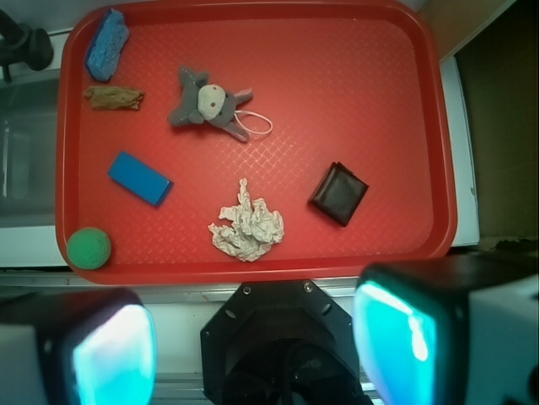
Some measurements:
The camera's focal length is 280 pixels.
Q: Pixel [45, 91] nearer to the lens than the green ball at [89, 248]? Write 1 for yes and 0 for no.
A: 0
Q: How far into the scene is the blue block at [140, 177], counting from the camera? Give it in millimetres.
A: 279 millimetres
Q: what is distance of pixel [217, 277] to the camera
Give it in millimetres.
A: 269 millimetres
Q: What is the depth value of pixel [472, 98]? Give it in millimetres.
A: 288 millimetres
